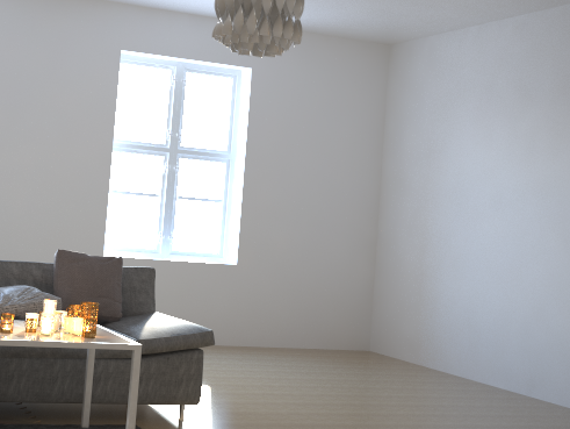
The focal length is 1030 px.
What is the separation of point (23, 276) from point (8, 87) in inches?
105

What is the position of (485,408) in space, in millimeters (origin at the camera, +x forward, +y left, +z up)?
(6884, -1273, -1234)

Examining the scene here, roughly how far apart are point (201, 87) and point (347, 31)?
4.50ft

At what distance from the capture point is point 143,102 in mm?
8762

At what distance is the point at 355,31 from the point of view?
9.00m

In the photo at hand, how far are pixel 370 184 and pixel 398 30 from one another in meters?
1.46

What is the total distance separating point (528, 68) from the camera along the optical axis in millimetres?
7823

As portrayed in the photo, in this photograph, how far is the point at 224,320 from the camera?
888cm

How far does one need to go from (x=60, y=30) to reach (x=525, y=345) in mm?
4297

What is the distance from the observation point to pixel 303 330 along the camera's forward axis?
9.22 metres

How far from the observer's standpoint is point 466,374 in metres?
8.27

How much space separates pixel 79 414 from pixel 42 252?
3.02 metres

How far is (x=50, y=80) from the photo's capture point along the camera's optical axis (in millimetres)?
8136

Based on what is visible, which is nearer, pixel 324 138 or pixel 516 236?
pixel 516 236

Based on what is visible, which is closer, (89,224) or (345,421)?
(345,421)

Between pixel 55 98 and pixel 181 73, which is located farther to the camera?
pixel 181 73

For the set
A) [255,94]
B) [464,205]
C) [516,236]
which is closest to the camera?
[516,236]

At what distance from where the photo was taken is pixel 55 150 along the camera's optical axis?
322 inches

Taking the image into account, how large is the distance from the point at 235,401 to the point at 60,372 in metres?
1.41

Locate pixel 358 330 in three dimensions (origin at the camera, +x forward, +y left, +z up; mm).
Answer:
(9477, -645, -1036)

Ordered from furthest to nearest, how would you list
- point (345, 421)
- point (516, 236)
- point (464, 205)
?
point (464, 205) → point (516, 236) → point (345, 421)

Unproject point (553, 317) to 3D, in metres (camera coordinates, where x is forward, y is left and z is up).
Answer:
(7.45, -1.84, -0.71)

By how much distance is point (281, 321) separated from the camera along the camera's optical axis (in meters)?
9.12
